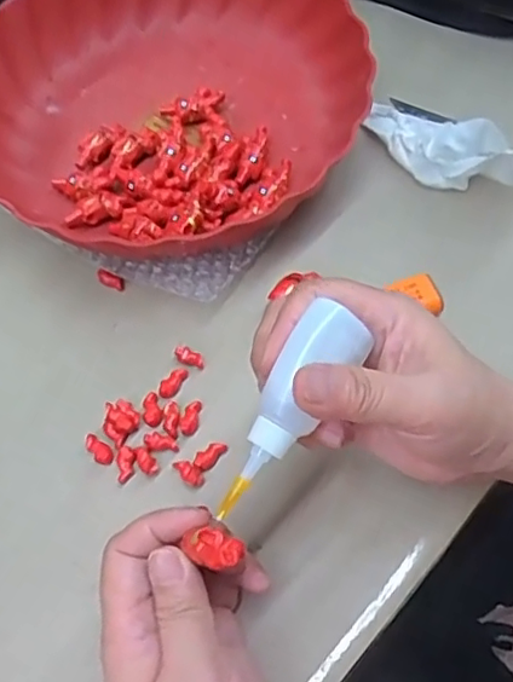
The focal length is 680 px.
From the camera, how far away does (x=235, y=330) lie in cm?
38.4

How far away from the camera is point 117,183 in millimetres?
431

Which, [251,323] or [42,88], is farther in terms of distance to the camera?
[42,88]

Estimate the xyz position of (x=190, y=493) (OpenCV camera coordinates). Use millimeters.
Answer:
(-33, 77, 336)

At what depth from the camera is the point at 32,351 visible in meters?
0.393

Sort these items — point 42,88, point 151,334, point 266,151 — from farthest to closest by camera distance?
point 42,88
point 266,151
point 151,334

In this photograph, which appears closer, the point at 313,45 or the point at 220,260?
the point at 220,260

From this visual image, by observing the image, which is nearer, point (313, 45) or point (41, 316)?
point (41, 316)

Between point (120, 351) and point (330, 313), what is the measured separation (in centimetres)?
16.6

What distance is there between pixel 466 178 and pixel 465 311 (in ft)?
0.264

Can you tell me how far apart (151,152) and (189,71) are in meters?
0.081

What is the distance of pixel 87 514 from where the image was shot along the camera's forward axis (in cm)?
33.7

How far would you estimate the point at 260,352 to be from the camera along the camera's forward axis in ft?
0.893

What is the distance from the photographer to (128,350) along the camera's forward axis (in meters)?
0.382

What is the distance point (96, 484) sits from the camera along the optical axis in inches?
13.51

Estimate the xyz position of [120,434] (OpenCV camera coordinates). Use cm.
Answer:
(-6.9, 4.8, 34.8)

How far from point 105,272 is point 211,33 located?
0.206 m

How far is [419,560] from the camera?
1.012 feet

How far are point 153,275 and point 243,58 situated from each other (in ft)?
0.626

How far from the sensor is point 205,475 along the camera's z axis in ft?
1.112

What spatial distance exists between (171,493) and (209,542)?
0.086 metres

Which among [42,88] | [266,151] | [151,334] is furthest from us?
[42,88]

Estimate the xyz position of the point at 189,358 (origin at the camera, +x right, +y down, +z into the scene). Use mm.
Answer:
(-36, 10, 370)
